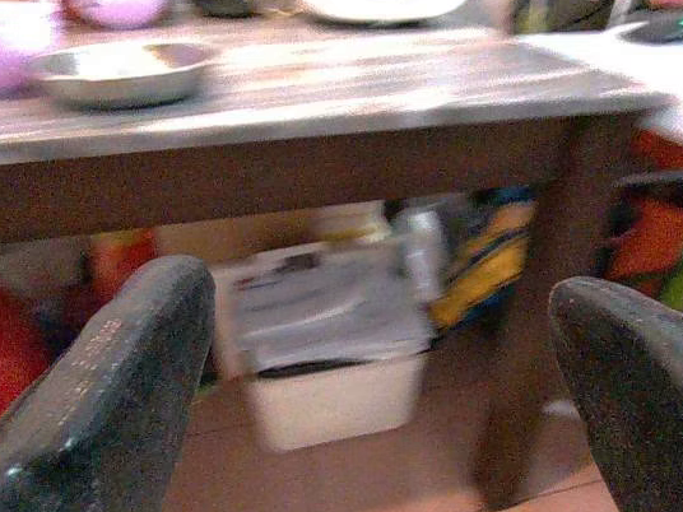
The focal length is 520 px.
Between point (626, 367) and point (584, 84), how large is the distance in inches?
18.74

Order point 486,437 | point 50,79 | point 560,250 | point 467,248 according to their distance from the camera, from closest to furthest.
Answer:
point 50,79
point 560,250
point 486,437
point 467,248

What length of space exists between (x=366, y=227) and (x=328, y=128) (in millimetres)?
683

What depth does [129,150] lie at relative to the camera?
0.379 m

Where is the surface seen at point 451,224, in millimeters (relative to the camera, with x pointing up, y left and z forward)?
(68, -238, 1123)

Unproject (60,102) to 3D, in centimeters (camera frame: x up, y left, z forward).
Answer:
(12.8, 23.4, 43.2)

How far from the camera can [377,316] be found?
91.1cm

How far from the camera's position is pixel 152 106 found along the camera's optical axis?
1.386 feet

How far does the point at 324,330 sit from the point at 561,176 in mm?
486

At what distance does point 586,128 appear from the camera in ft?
1.577

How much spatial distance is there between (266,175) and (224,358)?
74.2 cm

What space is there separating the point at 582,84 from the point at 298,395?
2.136ft

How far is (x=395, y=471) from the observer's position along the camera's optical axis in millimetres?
940

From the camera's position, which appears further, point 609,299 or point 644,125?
point 644,125

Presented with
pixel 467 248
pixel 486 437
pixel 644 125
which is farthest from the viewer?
pixel 467 248

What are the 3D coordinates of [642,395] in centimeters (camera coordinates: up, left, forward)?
(-2.0, -4.3, 7.3)

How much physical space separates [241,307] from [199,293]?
2.780 feet

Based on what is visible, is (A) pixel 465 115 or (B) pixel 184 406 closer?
(B) pixel 184 406

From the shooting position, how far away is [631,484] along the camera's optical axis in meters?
0.075

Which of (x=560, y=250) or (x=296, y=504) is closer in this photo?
(x=560, y=250)

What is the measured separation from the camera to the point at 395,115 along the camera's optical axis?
41.1 cm

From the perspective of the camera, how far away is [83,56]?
0.479 meters

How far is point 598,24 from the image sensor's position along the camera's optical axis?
83.0cm
